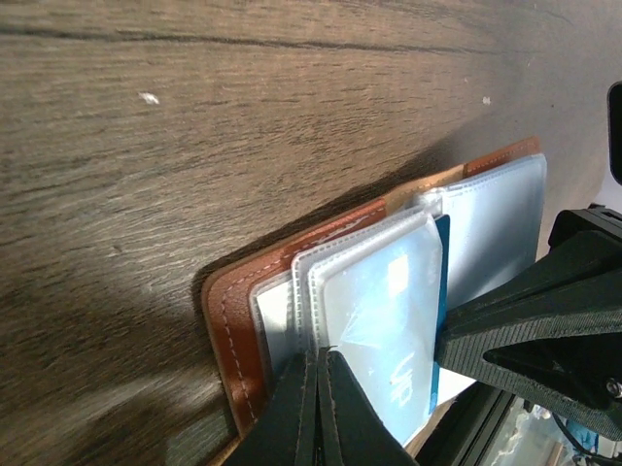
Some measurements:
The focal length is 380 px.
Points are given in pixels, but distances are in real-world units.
Query: How much distance lies between the spot at column 139, row 394 and the spot at column 194, row 108, point to point? Answer in a sentence.
Result: I get 2.1 inches.
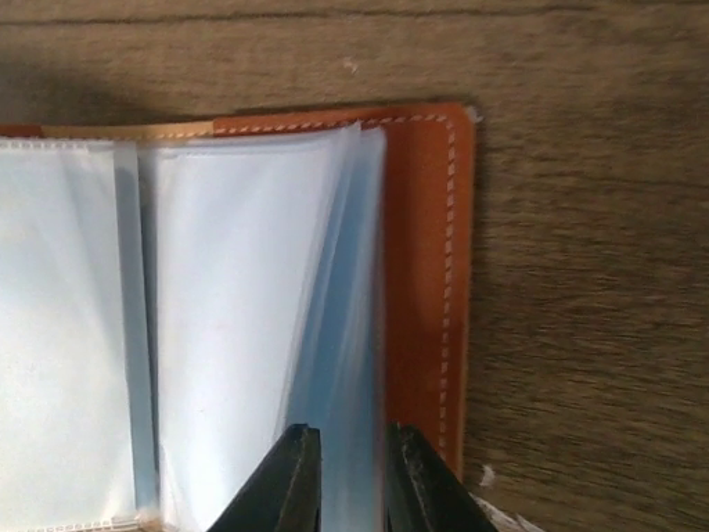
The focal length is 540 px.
Query: How much distance lies between the spot at column 61, row 172 and the spot at column 57, row 344, point to point? Answer in a sentence.
Result: I get 1.6 inches.
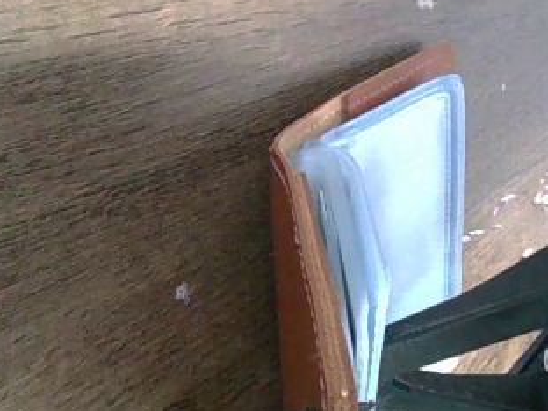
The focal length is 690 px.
Query: How much distance lies between the spot at column 325, row 6 and the spot at column 466, row 276, point to point? Answer in a sentence.
Result: I get 4.7 inches.
